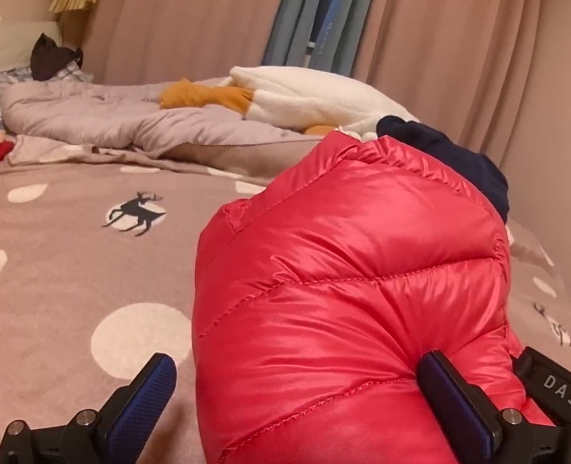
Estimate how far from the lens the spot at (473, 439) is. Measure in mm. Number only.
52
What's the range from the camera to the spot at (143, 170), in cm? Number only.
40.1
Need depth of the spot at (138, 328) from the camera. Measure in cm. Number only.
15.7
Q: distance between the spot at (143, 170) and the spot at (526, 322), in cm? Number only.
57.7
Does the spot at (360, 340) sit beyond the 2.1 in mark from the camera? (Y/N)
Y
